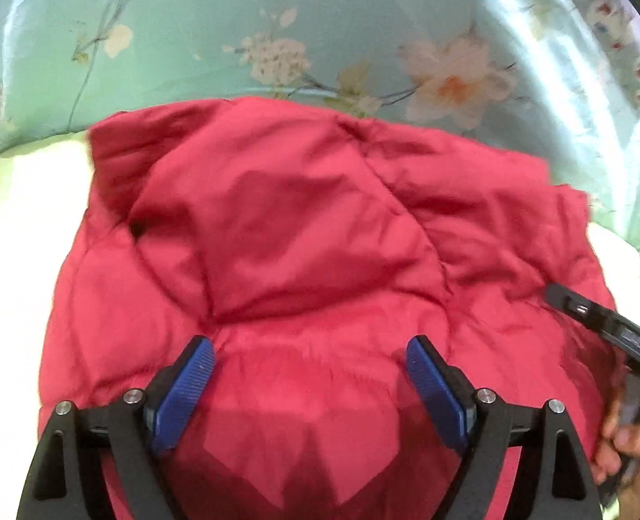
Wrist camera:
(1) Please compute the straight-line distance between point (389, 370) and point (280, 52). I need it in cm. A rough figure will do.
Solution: 21cm
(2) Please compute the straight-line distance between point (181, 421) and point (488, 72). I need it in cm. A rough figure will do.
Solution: 28cm
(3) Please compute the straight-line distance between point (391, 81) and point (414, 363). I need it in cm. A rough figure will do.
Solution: 19cm
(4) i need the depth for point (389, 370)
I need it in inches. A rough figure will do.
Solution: 4in
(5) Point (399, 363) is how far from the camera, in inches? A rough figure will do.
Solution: 4in
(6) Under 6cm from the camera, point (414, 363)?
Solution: Nope
